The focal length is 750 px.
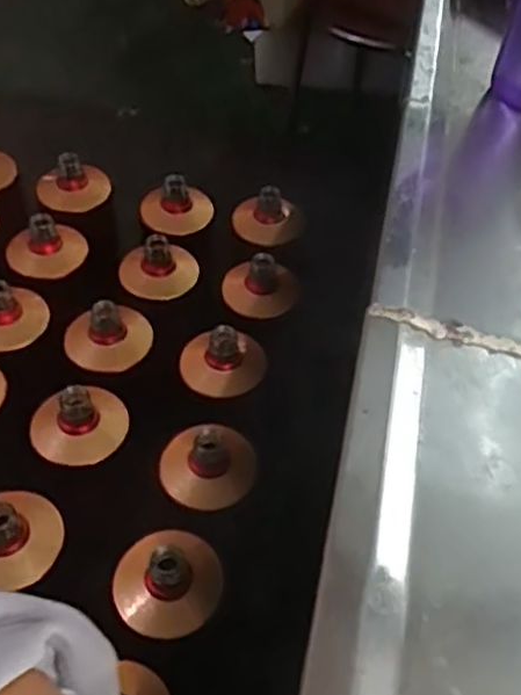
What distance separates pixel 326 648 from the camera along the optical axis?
359 mm

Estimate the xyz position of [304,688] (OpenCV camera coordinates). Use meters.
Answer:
(0.020, 0.154, 0.348)

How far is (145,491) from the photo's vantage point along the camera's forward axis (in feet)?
2.333

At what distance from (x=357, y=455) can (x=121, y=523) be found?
356 millimetres

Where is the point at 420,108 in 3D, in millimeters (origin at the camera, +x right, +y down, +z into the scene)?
(145, -217, 666)

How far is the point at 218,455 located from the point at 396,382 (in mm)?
201

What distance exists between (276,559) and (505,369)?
349mm

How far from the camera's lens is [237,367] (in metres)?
0.681

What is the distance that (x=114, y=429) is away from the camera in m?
0.651

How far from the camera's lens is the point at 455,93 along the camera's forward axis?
70.8 cm

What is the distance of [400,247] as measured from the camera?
0.535m

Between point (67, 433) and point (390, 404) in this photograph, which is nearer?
point (390, 404)

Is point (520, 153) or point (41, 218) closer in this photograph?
point (520, 153)

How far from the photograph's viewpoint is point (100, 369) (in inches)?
27.45

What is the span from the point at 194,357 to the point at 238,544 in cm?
18.4

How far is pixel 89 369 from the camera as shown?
2.296ft

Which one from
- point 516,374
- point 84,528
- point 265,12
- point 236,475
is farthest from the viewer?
point 265,12

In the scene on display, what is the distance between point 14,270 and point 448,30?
1.706 ft

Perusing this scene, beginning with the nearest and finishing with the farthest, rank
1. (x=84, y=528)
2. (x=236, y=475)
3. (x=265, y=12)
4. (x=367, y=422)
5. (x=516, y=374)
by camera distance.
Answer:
(x=367, y=422), (x=516, y=374), (x=236, y=475), (x=84, y=528), (x=265, y=12)

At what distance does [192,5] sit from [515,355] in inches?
42.53

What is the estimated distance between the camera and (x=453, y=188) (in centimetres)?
62.0

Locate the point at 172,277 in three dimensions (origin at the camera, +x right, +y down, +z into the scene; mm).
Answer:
(-90, -71, 764)

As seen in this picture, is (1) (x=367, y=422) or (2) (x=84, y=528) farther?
(2) (x=84, y=528)
